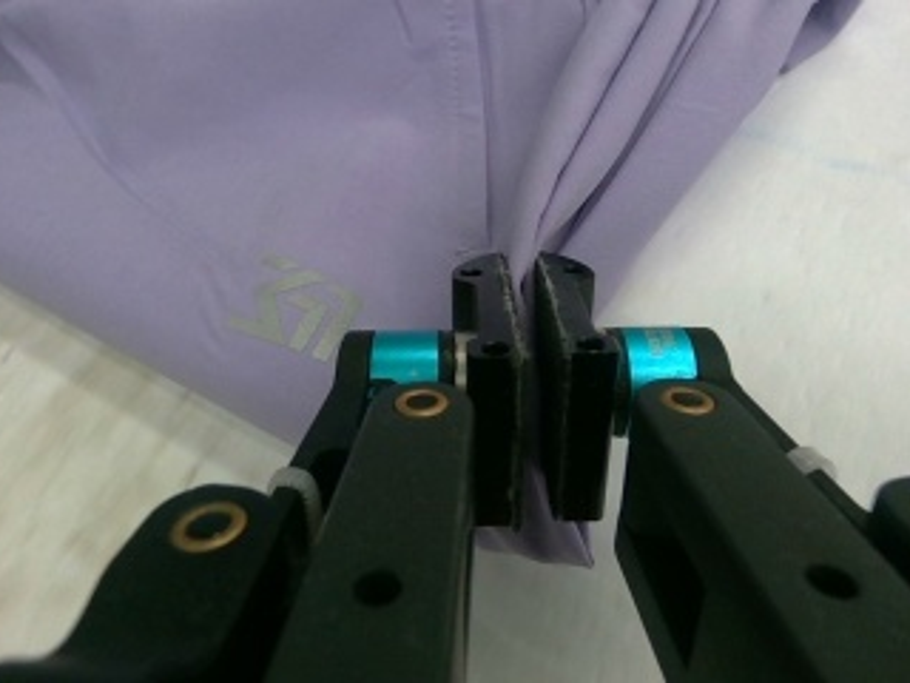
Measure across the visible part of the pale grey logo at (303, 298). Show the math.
True size ≈ 1.6 cm
Edges: (279, 343), (318, 273)
Size in pixels = sqrt((318 - 279)^2 + (343 - 273)^2) = 80 px
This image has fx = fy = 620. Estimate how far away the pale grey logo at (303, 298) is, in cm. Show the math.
Distance = focal length * true size / size in pixels = 620 * 1.6 / 80 = 12.4 cm
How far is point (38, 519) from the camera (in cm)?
11.3
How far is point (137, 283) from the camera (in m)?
0.122
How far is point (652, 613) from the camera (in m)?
0.071
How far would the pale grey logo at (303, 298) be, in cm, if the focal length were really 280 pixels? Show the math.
Distance = focal length * true size / size in pixels = 280 * 1.6 / 80 = 5.6 cm
